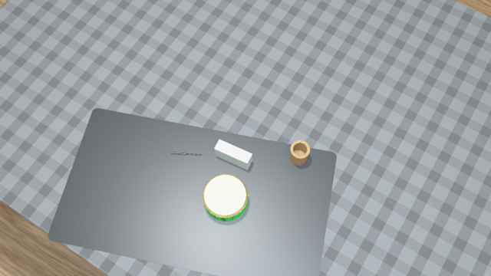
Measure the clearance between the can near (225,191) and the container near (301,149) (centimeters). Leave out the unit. 10.6
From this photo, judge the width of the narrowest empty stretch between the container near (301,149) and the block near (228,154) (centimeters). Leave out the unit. 7.4
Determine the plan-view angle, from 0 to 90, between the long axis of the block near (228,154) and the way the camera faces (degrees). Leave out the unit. 63
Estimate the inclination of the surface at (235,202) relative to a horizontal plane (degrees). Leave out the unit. 0
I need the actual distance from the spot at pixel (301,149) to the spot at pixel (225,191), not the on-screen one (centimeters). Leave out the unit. 17.4
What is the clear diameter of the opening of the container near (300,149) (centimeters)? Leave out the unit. 2.7
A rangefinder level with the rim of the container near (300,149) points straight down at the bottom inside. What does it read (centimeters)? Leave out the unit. 3.5
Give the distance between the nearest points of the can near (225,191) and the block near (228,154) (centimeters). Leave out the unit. 3.0
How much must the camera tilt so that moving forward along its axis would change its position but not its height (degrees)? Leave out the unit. 67
